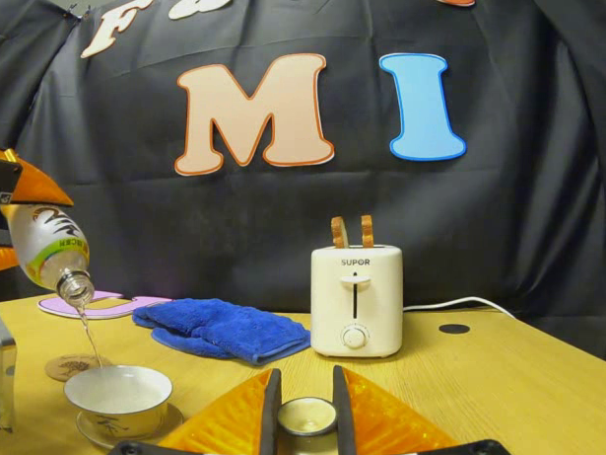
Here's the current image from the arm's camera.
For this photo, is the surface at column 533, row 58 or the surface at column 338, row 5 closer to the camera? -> the surface at column 533, row 58
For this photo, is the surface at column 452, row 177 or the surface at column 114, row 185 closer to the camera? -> the surface at column 452, row 177
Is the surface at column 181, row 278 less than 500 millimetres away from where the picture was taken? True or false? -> false
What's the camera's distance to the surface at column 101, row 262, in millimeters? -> 793 millimetres
